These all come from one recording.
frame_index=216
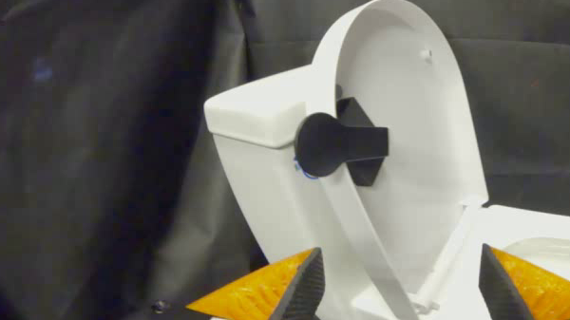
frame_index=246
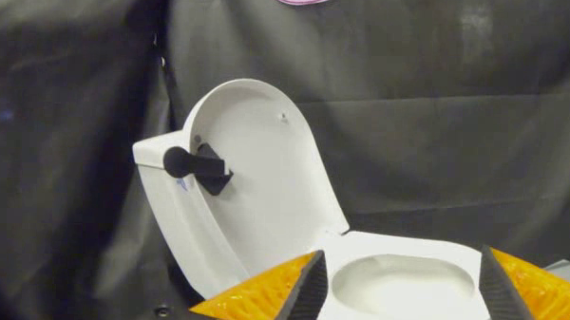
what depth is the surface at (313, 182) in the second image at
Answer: ~0.701 m
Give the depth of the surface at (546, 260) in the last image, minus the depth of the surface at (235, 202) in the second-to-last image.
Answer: 0.185 m
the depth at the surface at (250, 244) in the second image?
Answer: ~0.540 m
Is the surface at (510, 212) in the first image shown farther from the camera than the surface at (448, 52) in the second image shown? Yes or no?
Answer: No
